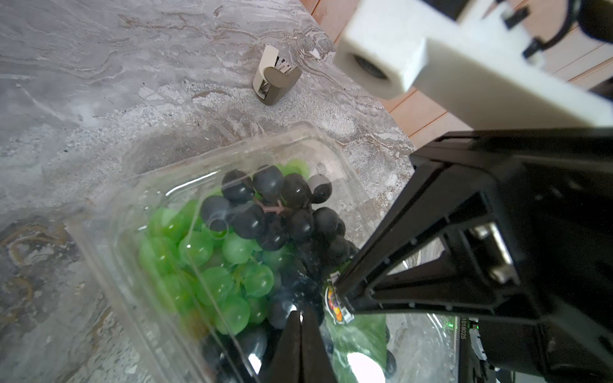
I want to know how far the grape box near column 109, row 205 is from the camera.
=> approximately 14.2 cm
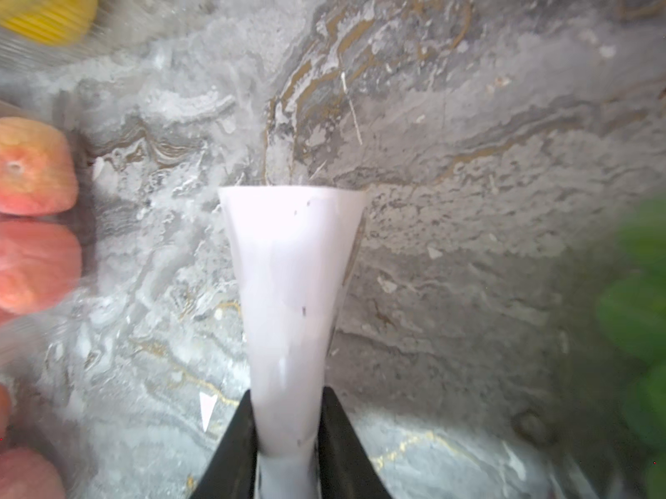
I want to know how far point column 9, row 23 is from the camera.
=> approximately 10.1 cm
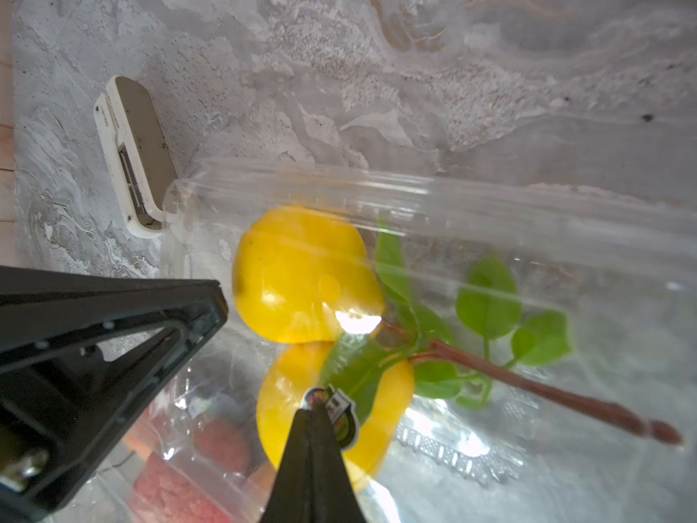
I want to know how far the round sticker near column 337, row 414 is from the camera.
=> approximately 9.4 cm
